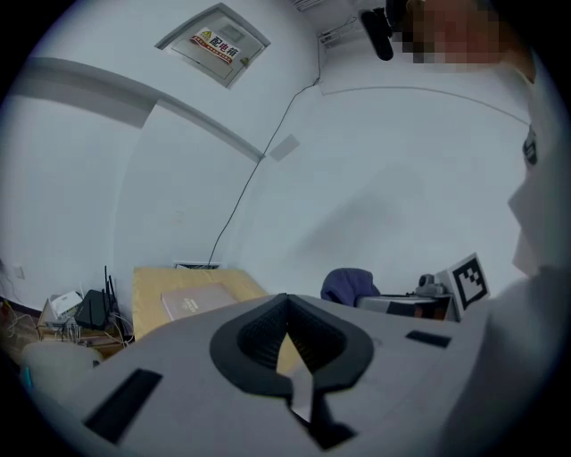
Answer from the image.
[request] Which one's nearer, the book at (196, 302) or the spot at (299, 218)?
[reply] book at (196, 302)
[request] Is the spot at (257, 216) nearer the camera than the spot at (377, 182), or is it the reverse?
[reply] spot at (377, 182)
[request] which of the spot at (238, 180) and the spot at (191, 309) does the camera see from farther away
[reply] spot at (238, 180)
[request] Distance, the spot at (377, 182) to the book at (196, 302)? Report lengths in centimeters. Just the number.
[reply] 85.4
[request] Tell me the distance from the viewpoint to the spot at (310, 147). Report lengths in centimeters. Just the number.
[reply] 73.1
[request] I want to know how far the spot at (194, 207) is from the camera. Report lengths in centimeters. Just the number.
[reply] 66.0
